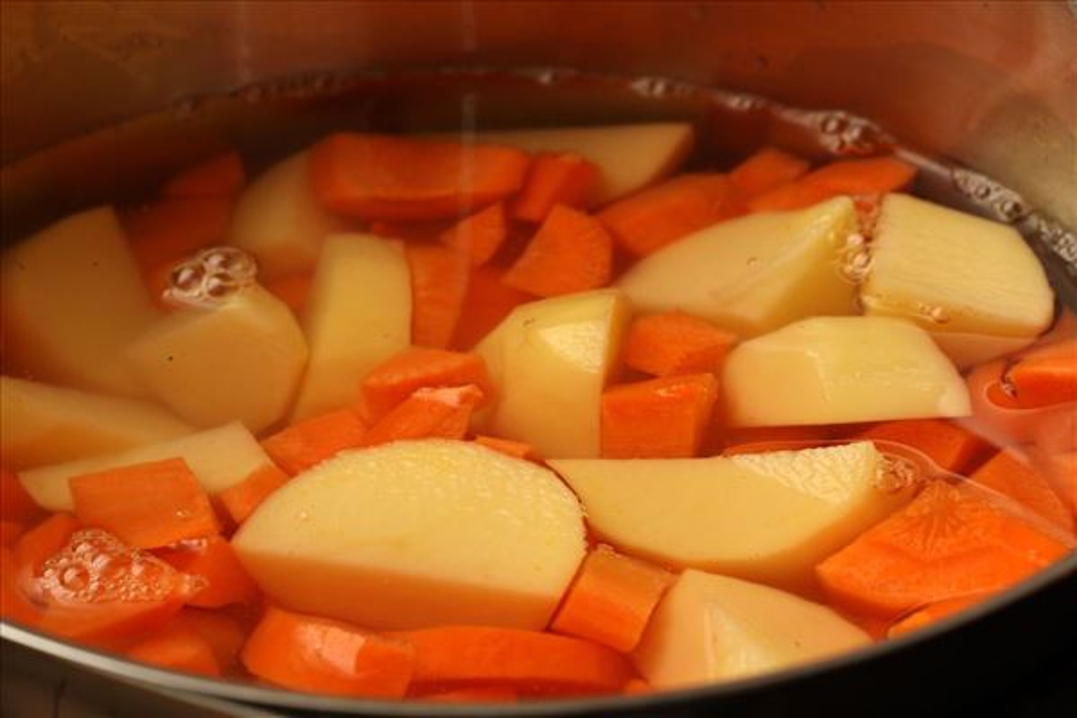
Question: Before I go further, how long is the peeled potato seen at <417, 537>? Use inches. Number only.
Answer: 2.2

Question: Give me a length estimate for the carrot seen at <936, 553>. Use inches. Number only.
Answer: 1.5

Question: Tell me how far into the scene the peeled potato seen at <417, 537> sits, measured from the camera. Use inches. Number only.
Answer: 13.3

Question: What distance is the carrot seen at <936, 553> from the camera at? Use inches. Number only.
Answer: 13.4

